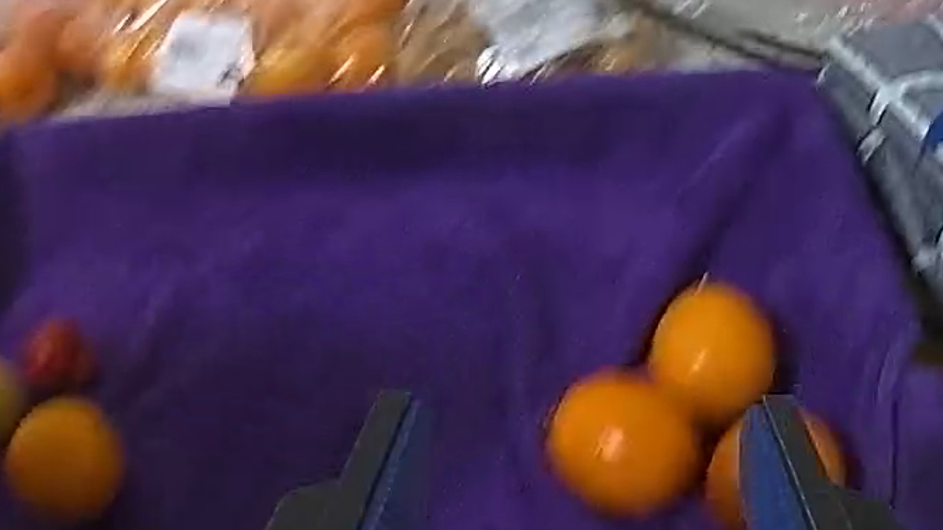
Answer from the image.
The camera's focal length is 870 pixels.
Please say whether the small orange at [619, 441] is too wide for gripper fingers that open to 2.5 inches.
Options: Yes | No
No
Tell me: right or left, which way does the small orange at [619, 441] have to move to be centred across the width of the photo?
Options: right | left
left
